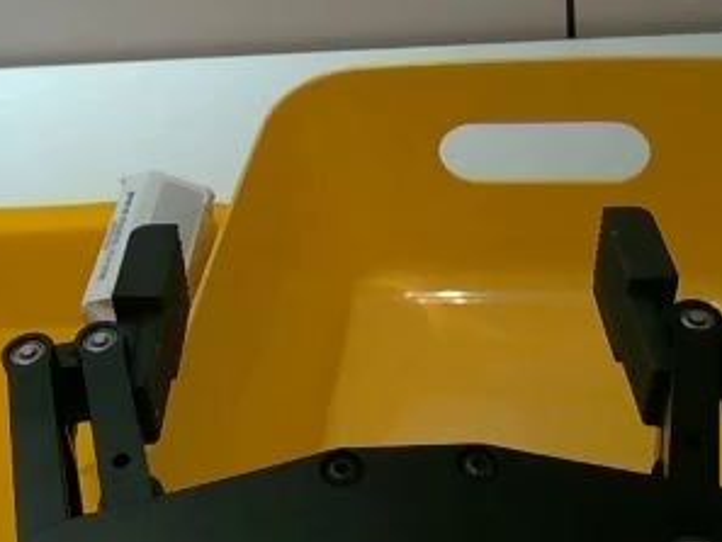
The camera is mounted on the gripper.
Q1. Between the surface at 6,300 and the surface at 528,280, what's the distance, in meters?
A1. Around 0.234 meters, point to point.

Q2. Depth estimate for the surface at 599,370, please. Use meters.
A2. I'd say 0.399 meters.

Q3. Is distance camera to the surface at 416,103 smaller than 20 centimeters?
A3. nope

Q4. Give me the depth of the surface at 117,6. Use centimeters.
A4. That's 55.4 centimeters.

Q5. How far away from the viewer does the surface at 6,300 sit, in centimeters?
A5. The camera is 43.3 centimeters from the surface at 6,300.

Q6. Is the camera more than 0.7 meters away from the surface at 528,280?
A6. nope

